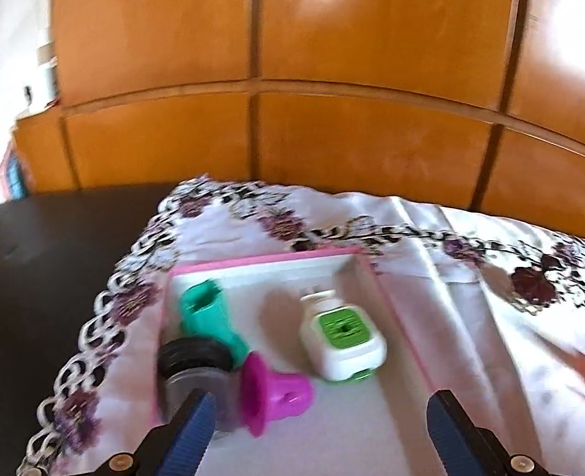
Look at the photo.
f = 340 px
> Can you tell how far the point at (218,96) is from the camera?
503 millimeters
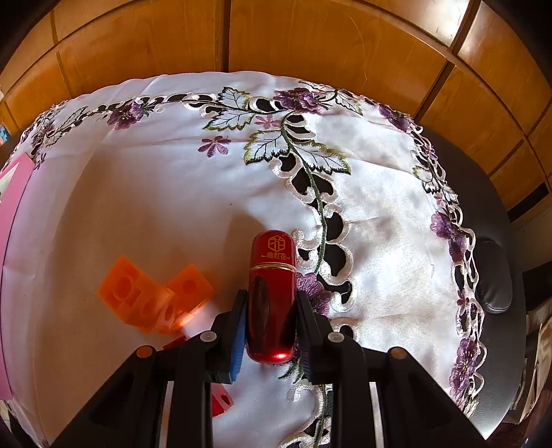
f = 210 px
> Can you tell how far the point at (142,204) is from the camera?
138 millimeters
